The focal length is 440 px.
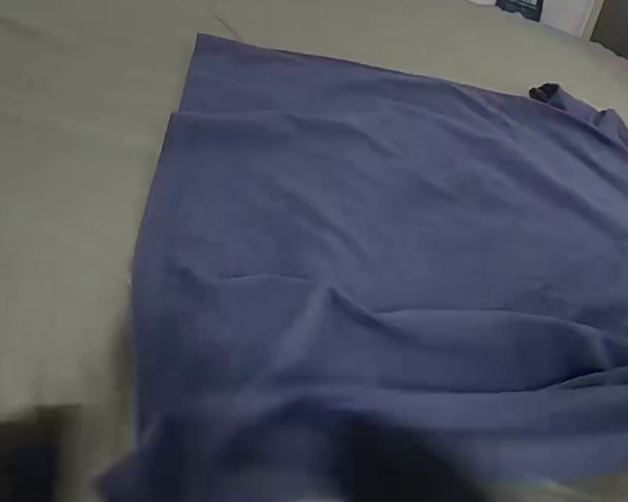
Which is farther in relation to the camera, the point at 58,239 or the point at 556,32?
the point at 556,32

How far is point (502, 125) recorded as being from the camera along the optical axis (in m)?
0.424

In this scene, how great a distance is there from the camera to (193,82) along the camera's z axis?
1.184 ft

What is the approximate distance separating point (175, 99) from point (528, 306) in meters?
0.315

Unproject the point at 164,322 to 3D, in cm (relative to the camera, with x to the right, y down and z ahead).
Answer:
(-7.2, 3.6, 20.3)

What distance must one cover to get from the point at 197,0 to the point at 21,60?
297mm

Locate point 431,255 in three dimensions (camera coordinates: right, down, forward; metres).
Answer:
(0.076, 0.003, 0.278)

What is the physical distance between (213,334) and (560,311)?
22.8 cm

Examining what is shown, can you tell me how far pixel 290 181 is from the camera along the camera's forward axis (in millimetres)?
290

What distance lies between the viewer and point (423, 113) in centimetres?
39.8

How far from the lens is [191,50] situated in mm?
420

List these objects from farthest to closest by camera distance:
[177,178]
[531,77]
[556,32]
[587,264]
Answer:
[556,32], [531,77], [587,264], [177,178]

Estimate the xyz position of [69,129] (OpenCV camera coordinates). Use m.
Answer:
(-0.185, -0.095, 0.288)

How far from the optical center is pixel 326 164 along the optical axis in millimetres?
310

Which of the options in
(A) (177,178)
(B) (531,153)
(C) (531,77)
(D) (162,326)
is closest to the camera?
(D) (162,326)

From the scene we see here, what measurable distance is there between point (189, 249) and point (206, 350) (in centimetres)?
6.6

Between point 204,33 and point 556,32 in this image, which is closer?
point 204,33

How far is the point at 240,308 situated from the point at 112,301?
68 mm

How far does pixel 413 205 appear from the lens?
1.003 feet

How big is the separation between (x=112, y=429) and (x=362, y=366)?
114mm

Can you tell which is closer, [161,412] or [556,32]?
[161,412]

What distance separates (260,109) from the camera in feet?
1.120

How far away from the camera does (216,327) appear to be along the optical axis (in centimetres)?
20.7
